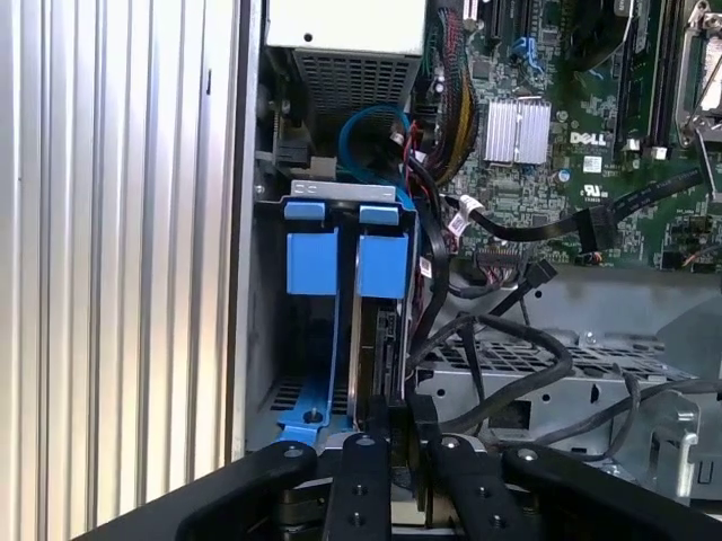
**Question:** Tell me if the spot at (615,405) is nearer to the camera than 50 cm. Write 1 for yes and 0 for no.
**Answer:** 1

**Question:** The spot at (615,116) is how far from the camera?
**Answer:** 32 cm

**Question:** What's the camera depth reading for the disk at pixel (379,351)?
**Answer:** 20 cm

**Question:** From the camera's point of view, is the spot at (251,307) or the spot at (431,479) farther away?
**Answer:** the spot at (251,307)

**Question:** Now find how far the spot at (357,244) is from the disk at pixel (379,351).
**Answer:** 5 cm

